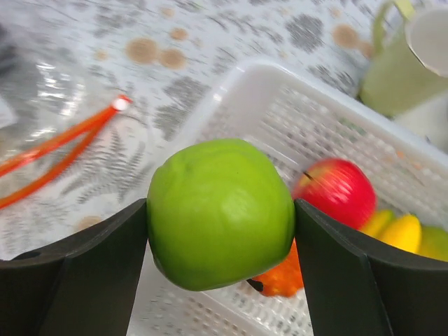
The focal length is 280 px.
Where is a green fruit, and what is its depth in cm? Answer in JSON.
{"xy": [221, 206], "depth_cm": 11.1}
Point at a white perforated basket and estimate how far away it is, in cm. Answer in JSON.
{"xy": [296, 118], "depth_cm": 29.0}
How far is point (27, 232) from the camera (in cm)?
29.9
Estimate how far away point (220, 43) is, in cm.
37.3
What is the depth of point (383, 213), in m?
0.31
